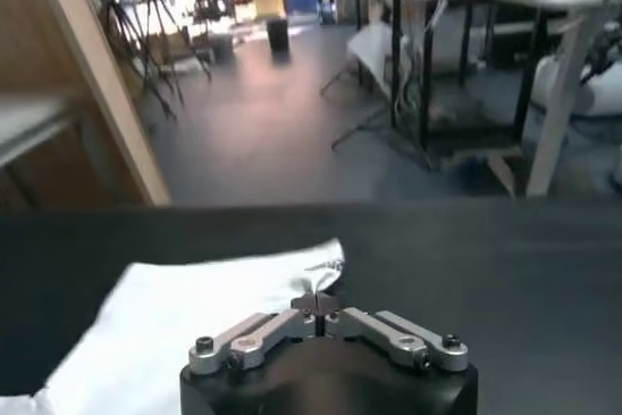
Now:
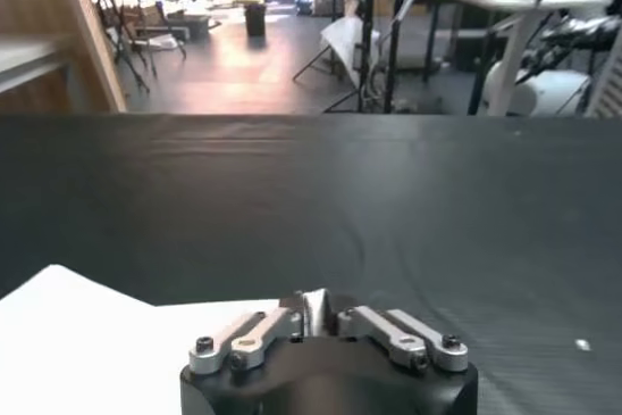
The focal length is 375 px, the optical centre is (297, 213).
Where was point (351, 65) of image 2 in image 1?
[381, 78]
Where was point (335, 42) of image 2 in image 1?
[363, 54]
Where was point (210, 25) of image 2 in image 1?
[234, 44]
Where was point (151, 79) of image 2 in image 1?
[178, 106]
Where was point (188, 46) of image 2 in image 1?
[213, 67]
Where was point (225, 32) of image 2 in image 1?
[249, 50]
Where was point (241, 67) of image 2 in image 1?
[266, 85]
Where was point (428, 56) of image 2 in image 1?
[463, 58]
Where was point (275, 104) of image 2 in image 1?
[302, 121]
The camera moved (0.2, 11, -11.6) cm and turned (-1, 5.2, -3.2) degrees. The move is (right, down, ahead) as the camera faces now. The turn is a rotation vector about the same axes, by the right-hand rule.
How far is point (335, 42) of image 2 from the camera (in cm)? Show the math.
In image 1: (363, 54)
Lens distortion: small
With the camera's turn undone = (363, 54) rotated by (1, -5.2, 3.2) degrees = (338, 51)
Disparity in y = 51 − 42 = 9 px, too small to triangulate
Depth ≈ 283.8 cm
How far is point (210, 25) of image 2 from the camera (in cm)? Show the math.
In image 1: (234, 44)
Lens distortion: small
With the camera's turn undone = (234, 44) rotated by (1, -5.2, 3.2) degrees = (208, 28)
Disparity in y = 28 − 25 = 3 px, too small to triangulate
Depth ≈ 526.5 cm
